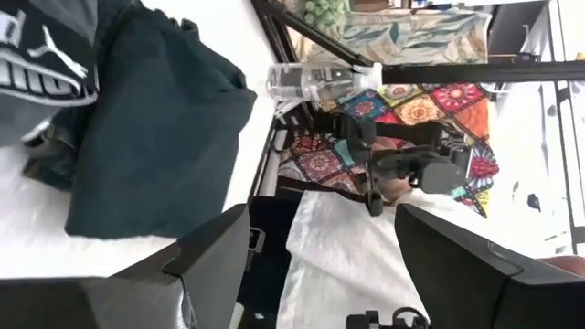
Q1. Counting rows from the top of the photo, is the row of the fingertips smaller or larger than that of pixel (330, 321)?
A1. The row number is smaller for the fingertips.

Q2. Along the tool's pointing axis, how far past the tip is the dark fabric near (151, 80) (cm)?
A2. About 22.8 cm along the axis.

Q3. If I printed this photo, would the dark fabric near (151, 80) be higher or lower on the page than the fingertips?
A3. The dark fabric near (151, 80) is higher in the photo.

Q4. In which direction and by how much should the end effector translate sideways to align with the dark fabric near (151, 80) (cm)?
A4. Looks like 16.4 cm to the left.

